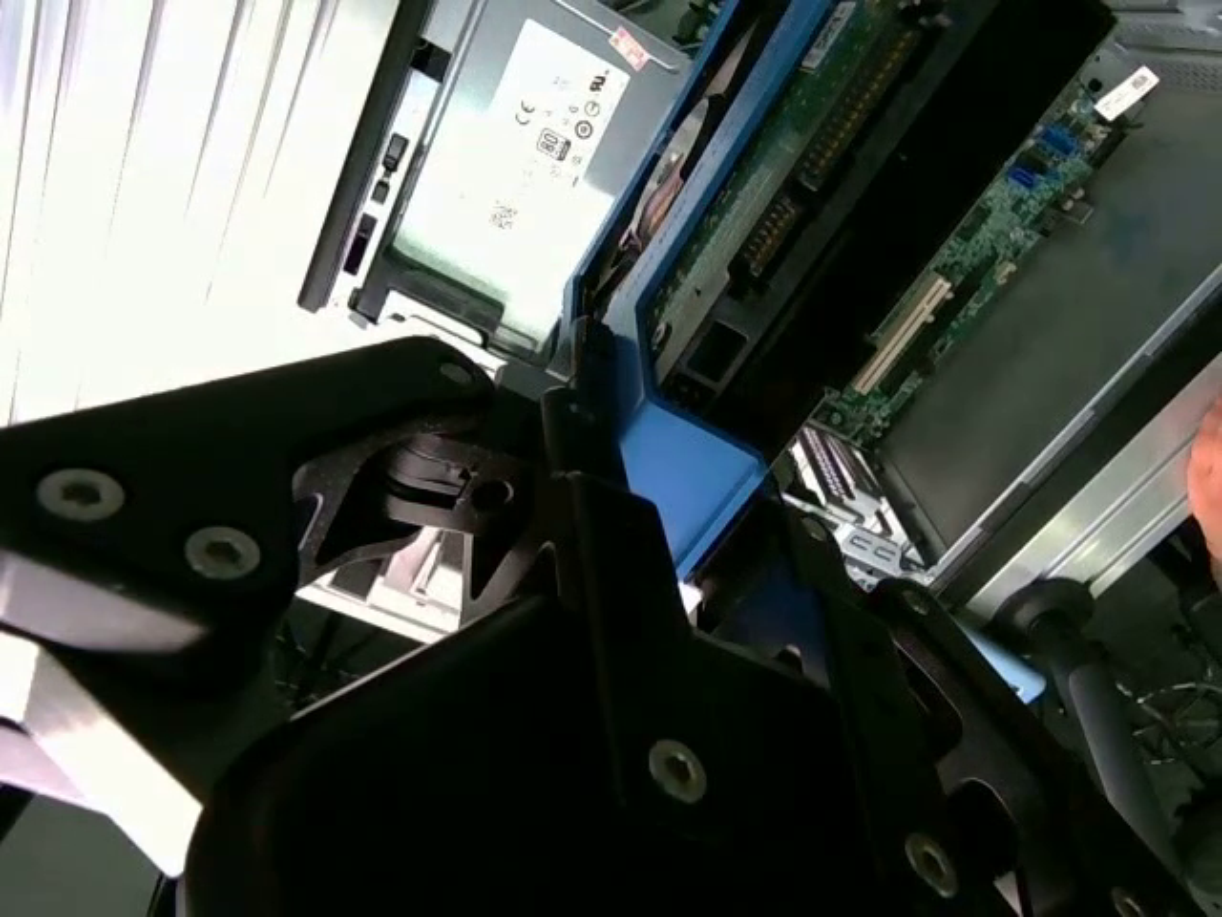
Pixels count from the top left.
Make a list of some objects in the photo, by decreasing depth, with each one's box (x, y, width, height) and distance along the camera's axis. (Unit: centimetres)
green circuit board: [813, 82, 306, 365], 43.6 cm
green circuit board: [649, 0, 269, 327], 11.7 cm

